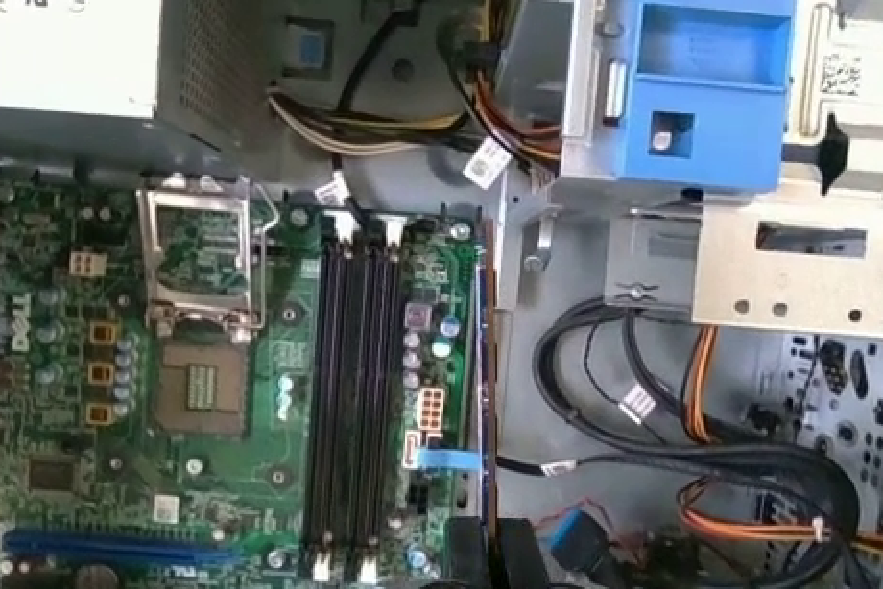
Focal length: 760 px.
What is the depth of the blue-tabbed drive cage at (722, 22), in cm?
18.4
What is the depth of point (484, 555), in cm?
15.1
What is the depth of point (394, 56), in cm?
34.0
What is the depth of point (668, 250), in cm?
29.6
